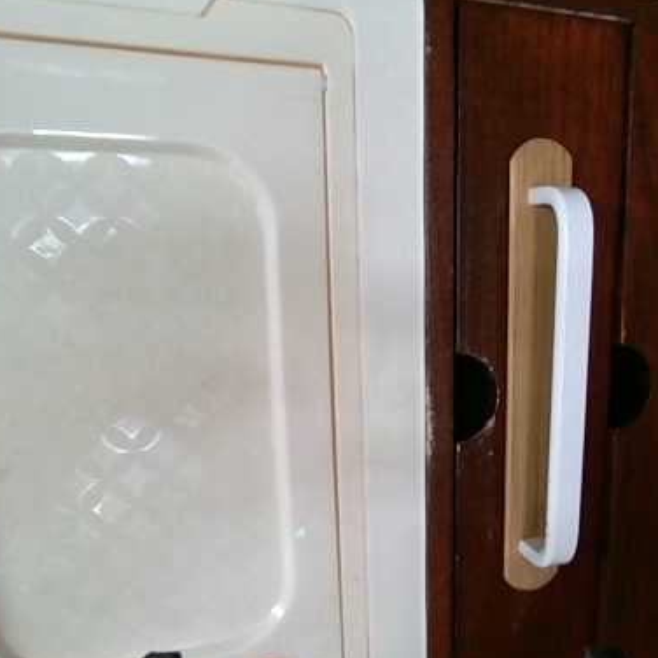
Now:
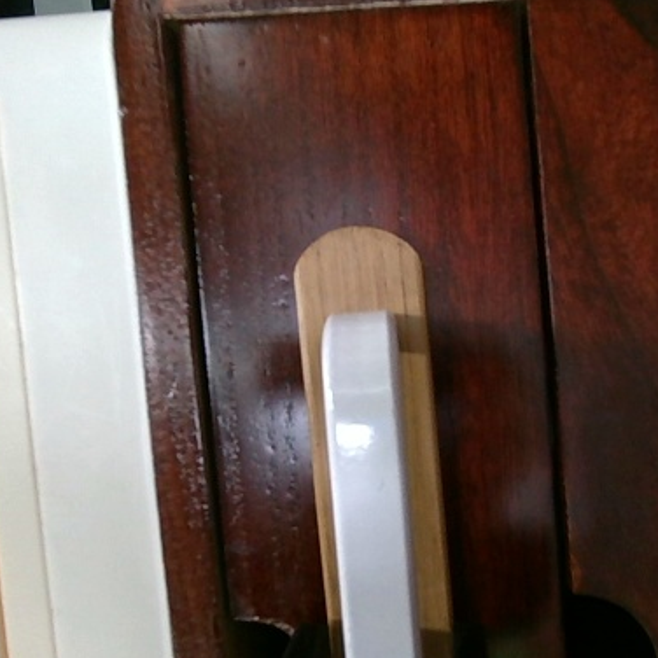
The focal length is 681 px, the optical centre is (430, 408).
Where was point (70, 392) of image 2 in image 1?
[380, 215]
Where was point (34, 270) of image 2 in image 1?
[366, 138]
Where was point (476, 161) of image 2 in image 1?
[602, 111]
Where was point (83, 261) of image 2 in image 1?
[394, 137]
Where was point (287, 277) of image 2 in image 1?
[505, 162]
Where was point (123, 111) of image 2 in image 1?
[428, 49]
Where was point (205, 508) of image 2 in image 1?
[450, 289]
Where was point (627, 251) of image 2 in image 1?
out of view
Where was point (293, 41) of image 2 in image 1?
[521, 25]
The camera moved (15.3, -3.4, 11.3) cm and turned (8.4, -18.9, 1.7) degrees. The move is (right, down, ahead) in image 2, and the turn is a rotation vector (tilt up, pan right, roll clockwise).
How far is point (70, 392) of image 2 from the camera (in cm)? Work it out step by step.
In image 1: (380, 215)
Lens distortion: small
Without the rotation = (380, 215) rotated by (-8.4, 18.9, -1.7) degrees = (603, 314)
Disparity in x = 603 − 70 = 533 px
Pixels from centre = 603 − 430 = 173 px
Depth = (focal length × move right − pixels from centre × move ahead) / disparity = (681 × 15.3 − 173 × 11.3) / 533 = (10419.3 − 1954.9) / 533 = 8464.4 / 533 = 15.9 cm
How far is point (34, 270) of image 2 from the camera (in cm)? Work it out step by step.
In image 1: (366, 138)
Lens distortion: small
Without the rotation = (366, 138) rotated by (-8.4, 18.9, -1.7) degrees = (586, 243)
Disparity in x = 586 − 34 = 552 px
Pixels from centre = 586 − 430 = 156 px
Depth = (focal length × move right − pixels from centre × move ahead) / disparity = (681 × 15.3 − 156 × 11.3) / 552 = (10419.3 − 1762.8) / 552 = 8656.5 / 552 = 15.7 cm
